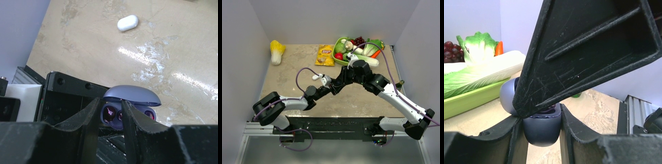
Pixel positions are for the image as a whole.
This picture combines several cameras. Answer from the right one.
> Can you measure the surface at <550, 89> to the purplish-blue charging case located at <542, 129>? Use inches.
about 1.2 inches
> Length of the straight line joining the surface at <502, 39> and the surface at <478, 60>? Use inches.
about 15.7 inches
> Say how far the surface at <607, 80> is from the surface at <464, 131>. Use inches.
about 16.1 inches
> Give me the depth of the surface at <464, 131>. Use inches.
about 14.2 inches
